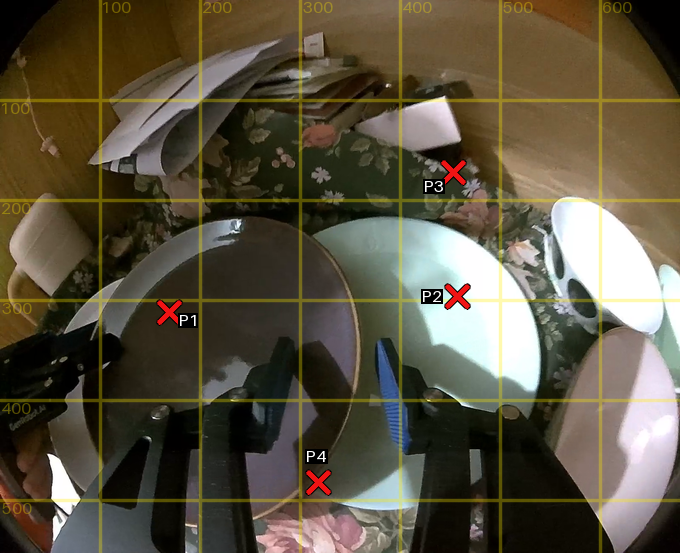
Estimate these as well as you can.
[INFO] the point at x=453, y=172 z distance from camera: 154 millimeters.
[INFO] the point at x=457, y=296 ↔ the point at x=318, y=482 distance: 141 millimeters.
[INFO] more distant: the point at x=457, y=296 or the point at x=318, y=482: The point at x=457, y=296.
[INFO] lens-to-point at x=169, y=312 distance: 164 millimeters.
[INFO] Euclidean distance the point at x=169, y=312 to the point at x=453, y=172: 222 millimeters.
